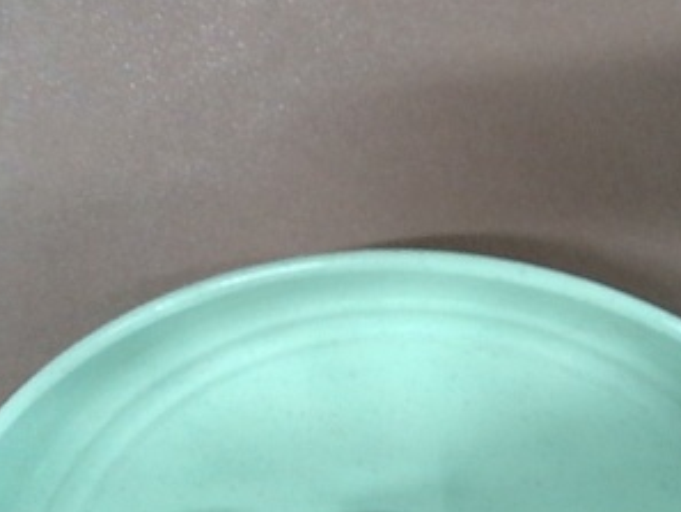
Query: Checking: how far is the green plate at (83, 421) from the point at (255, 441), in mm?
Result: Best guess: 33 mm.
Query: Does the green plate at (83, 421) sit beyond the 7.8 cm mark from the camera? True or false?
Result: True.
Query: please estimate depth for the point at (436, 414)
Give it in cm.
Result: It's 17.0 cm away.
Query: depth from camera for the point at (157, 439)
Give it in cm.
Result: 18.0 cm.
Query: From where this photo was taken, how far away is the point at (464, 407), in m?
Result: It's about 0.168 m away.
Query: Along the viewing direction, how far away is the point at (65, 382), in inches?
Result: It's 6.2 in away.
